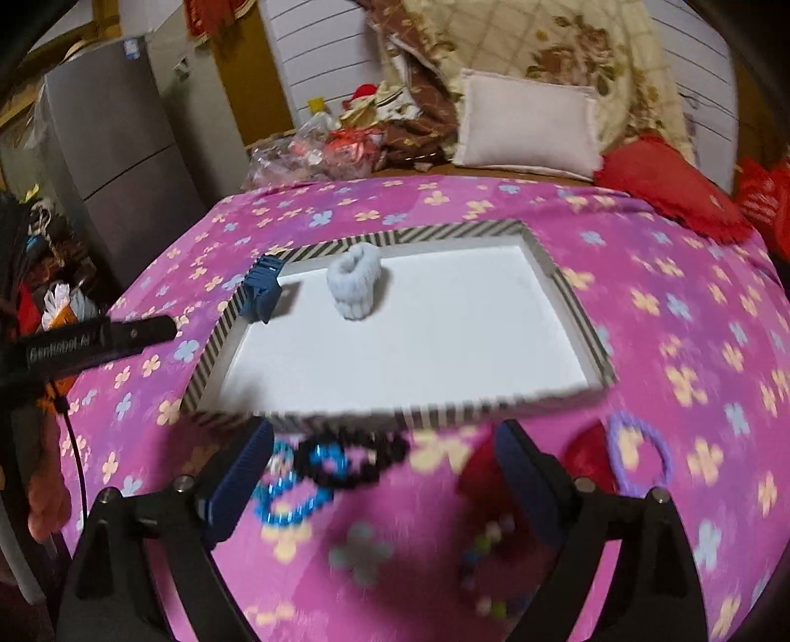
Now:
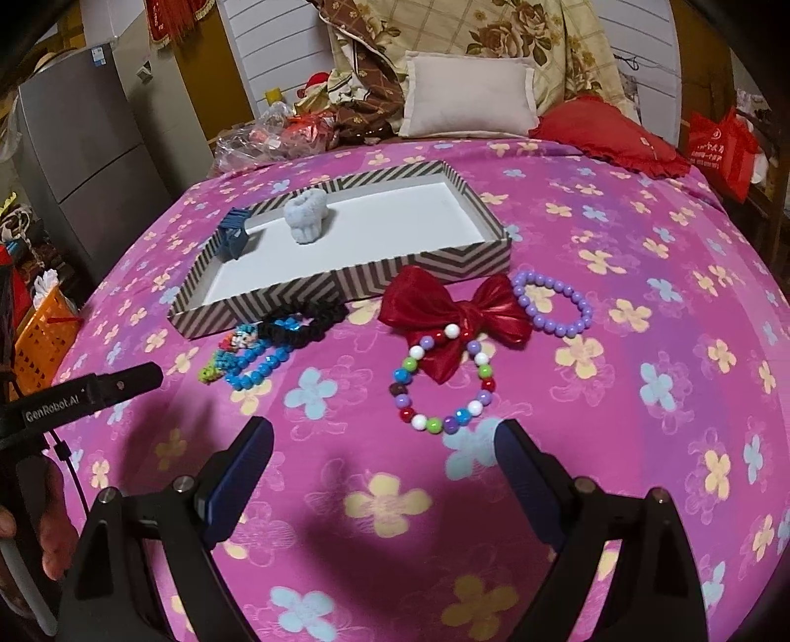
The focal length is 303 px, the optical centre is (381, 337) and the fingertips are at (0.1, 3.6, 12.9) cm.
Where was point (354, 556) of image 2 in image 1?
out of view
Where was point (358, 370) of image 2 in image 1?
[419, 537]
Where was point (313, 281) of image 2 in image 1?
[369, 418]
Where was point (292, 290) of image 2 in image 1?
[340, 422]
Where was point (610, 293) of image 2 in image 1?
[691, 433]
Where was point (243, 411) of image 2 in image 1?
[278, 555]
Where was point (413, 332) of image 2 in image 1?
[489, 503]
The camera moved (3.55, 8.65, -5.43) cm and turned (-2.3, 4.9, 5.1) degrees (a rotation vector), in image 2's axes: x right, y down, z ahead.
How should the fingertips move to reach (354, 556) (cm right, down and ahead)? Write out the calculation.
Match in image 1: out of view, so can't triangulate
Depth by eye ≈ 13.1 cm
Right of the camera ≈ -1.4 cm
Down from the camera ≈ 11.7 cm
From the fingertips = (right, down, depth) − fingertips = (-1.4, 11.7, 13.1) − (0.1, 3.6, 12.9) = (-1.5, 8.1, 0.2) cm
Would the fingertips close on that exact spot? no
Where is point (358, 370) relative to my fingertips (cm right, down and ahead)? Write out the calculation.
Match in image 1: (419, 537)
Lens distortion: too large to triangulate
Depth by eye ≈ 21.0 cm
Right of the camera = (x − centre x) × depth ÷ focal length = (358 − 381) × 21.0 ÷ 303 = -1.6 cm
Down from the camera = (y − centre y) × depth ÷ focal length = (370 − 337) × 21.0 ÷ 303 = 2.3 cm
From the fingertips = (right, down, depth) − fingertips = (-1.6, 2.3, 21.0) − (0.1, 3.6, 12.9) = (-1.7, -1.3, 8.1) cm
Would the fingertips close on that exact spot? no
